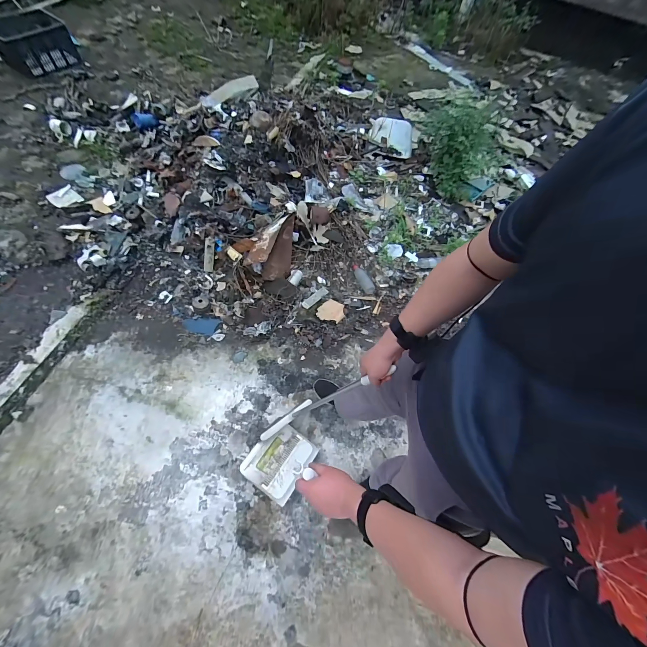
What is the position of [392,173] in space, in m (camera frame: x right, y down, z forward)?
(0.595, -1.303, 2.452)

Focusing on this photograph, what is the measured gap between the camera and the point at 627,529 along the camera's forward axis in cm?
16.0

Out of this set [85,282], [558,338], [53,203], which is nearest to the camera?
[558,338]

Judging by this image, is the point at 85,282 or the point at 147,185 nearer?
the point at 85,282

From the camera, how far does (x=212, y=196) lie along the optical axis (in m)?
1.866

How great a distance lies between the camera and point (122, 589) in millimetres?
1082

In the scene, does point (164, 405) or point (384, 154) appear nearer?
point (164, 405)

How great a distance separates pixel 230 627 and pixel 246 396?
2.834 feet

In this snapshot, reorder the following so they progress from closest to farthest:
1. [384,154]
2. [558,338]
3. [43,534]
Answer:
1. [558,338]
2. [43,534]
3. [384,154]

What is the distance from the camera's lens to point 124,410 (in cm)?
137.0

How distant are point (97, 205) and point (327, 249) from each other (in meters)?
1.665

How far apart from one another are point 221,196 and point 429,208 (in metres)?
1.599

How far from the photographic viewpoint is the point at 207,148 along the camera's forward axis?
204.5 centimetres

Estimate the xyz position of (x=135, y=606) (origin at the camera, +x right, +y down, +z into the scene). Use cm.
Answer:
(-71.2, 106.7, 106.6)

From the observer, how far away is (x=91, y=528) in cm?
115.4

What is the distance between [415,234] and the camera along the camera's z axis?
6.949ft

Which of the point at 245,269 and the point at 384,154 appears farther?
the point at 384,154

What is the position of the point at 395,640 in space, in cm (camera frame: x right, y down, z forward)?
(27.9, 122.7, 109.3)

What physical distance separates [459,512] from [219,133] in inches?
103.09

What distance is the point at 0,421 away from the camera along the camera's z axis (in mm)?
1303

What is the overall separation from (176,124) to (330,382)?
236.4 cm

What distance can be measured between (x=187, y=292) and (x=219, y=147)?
43.71 inches

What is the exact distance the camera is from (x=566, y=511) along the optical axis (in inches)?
7.95
